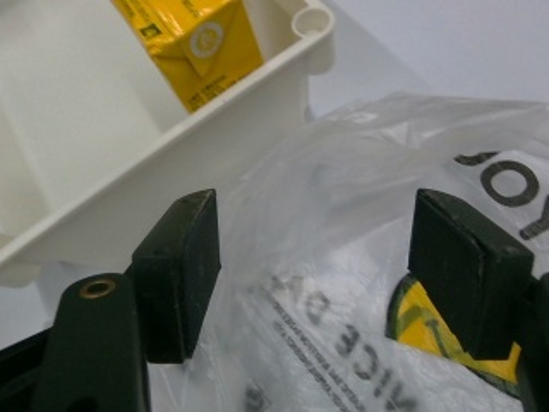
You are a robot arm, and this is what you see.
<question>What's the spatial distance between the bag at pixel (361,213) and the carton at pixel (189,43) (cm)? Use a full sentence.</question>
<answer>The direct distance between the bag at pixel (361,213) and the carton at pixel (189,43) works out to 12.0 centimetres.</answer>
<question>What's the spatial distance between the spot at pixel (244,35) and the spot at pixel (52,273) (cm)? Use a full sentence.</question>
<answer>The direct distance between the spot at pixel (244,35) and the spot at pixel (52,273) works out to 19.2 centimetres.</answer>
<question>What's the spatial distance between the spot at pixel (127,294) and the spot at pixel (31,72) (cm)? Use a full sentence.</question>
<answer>The direct distance between the spot at pixel (127,294) and the spot at pixel (31,72) works out to 31.6 centimetres.</answer>
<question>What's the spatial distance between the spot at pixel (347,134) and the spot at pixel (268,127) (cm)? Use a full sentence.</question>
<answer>The direct distance between the spot at pixel (347,134) and the spot at pixel (268,127) works out to 6.4 centimetres.</answer>
